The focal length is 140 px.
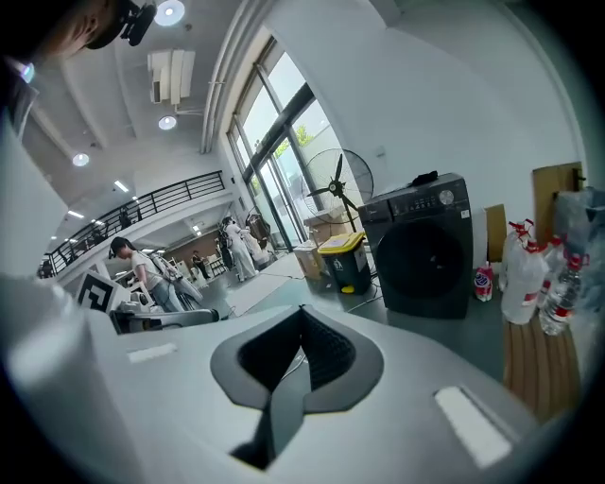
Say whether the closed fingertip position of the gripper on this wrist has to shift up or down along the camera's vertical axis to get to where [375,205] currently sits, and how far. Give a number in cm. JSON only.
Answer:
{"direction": "up", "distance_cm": 23.4}

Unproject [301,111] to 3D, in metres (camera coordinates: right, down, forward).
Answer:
(-0.021, -2.131, 1.943)

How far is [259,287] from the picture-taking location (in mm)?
2461

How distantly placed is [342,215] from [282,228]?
219.3cm

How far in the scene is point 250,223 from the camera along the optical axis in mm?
3974

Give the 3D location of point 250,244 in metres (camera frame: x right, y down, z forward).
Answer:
(-1.308, 0.175, 3.445)

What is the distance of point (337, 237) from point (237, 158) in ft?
14.69

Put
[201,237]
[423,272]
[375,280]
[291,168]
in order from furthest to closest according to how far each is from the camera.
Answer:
[201,237], [291,168], [375,280], [423,272]

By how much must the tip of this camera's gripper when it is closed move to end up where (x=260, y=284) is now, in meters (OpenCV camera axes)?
(-0.799, 0.845, 2.504)

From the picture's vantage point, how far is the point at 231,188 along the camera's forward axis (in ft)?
15.39

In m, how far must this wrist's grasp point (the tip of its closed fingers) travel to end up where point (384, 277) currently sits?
0.97

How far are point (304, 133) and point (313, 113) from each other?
1.220ft

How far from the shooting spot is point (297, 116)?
81.43 inches

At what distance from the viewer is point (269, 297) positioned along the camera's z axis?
1985mm

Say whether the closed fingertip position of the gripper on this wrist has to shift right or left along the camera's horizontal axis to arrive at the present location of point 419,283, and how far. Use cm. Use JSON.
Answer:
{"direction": "right", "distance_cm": 70.6}

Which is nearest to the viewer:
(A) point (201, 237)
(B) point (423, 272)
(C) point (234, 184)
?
(B) point (423, 272)

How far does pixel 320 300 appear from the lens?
1.49 metres

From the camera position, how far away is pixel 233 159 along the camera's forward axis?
13.625 ft

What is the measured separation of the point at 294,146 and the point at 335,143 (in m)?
0.86

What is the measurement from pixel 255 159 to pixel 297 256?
9.331ft

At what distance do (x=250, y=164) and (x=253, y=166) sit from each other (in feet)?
0.49

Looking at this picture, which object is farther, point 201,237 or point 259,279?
point 201,237

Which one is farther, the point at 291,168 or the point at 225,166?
the point at 225,166

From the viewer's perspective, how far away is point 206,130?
3569 mm

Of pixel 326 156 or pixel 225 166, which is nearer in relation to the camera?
pixel 326 156

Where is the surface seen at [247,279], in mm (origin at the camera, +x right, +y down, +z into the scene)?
(-1309, 998, 3193)

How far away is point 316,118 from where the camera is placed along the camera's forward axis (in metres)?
1.88
